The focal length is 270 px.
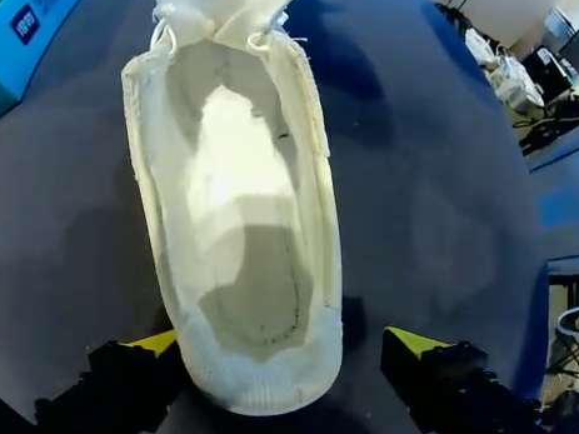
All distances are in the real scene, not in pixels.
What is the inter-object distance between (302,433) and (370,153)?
0.744 ft

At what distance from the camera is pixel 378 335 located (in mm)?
171

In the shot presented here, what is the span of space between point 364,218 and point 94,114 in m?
0.259

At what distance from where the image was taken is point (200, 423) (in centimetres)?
14.2

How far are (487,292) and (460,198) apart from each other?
0.303 feet

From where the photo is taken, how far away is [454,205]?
0.204 m

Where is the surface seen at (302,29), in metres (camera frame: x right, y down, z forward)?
(0.013, -0.204, 0.234)

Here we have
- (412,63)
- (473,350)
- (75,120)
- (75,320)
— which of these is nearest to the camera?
(473,350)

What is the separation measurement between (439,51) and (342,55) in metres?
0.161

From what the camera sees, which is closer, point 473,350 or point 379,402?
point 473,350

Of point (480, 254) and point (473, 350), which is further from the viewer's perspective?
point (480, 254)

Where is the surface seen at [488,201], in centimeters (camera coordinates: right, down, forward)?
(19.9, -1.8, 21.1)

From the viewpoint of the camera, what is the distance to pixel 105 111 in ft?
0.616

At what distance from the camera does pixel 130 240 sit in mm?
167

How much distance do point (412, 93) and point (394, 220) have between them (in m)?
0.142

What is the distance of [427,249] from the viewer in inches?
7.51

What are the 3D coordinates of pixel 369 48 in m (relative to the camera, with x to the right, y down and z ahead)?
(0.087, -0.187, 0.239)

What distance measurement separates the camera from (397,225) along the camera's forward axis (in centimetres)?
19.2

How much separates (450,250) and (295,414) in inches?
7.09

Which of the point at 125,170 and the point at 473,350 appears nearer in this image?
the point at 473,350

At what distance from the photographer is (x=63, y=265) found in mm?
154

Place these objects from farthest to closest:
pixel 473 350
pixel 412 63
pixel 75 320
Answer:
pixel 412 63
pixel 75 320
pixel 473 350

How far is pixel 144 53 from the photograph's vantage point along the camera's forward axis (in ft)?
0.680
